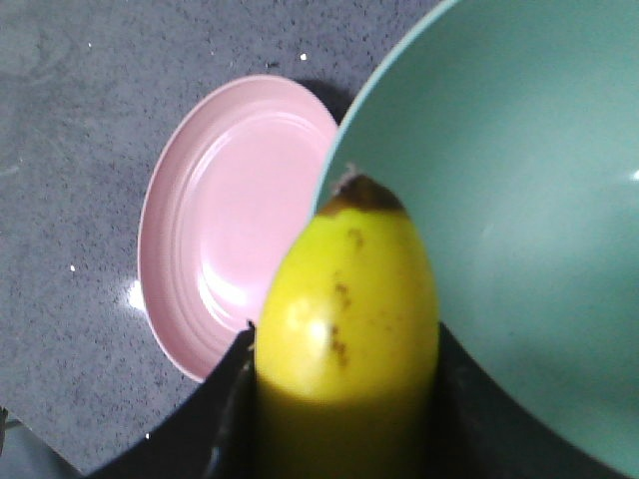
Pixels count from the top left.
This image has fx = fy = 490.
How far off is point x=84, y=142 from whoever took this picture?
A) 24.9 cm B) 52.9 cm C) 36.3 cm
B) 52.9 cm

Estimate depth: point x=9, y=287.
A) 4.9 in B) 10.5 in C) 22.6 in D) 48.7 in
C) 22.6 in

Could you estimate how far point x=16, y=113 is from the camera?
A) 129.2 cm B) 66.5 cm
B) 66.5 cm

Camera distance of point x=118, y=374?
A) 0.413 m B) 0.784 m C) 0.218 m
A) 0.413 m

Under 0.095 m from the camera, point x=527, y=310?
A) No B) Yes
A) No

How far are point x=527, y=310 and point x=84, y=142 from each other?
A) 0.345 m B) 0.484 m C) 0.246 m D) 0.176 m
B) 0.484 m

